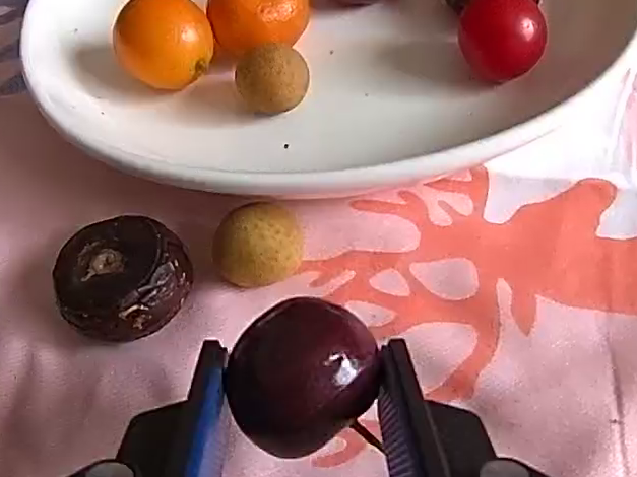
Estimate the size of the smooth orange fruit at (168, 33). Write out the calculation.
True size ≈ 3.4 cm
Edge pixels: (132, 74), (195, 4)
Size in pixels = √((195 - 132)² + (74 - 4)²) = 94 px
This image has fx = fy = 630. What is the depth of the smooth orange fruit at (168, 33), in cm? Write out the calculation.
Distance = focal length · true size / size in pixels = 630 · 3.4 / 94 = 22.8 cm
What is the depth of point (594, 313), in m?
0.161
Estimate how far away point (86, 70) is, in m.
0.239
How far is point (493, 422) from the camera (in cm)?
14.7
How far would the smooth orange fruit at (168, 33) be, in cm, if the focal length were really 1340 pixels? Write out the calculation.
Distance = focal length · true size / size in pixels = 1340 · 3.4 / 94 = 48.5 cm
